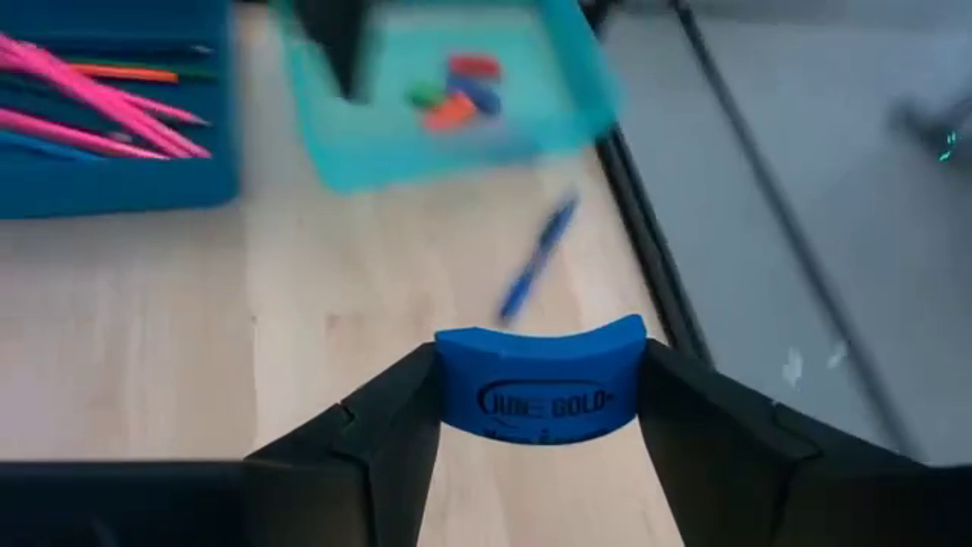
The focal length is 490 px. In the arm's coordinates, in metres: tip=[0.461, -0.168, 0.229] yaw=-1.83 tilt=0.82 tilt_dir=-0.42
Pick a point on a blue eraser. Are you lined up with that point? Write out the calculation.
Blue eraser: pixel (541, 385)
Where the gripper would land if lowered vertically: (535, 358)
Gap right in the image ≈ -0.003 m
Gap up in the image ≈ -0.009 m
Image right, in the arm's axes = (cos(yaw), sin(yaw)) = (cos(-1.83), sin(-1.83)) = (-0.256, -0.967)
Image up, in the arm's axes = (-sin(yaw), cos(yaw)) = (0.967, -0.256)
Move = gap right × image right + gap up × image up = -0.003 × (-0.256, -0.967) + (-0.009) × (0.967, -0.256) = (-0.008, 0.005) m
Goal = tip + move = (0.461, -0.168) + (-0.008, 0.005) = (0.453, -0.163) m
Length of the move = √((-0.008)² + 0.005²) = 0.009 m
Lined up (within 0.02 m)? 0.009 < 0.02, so yes
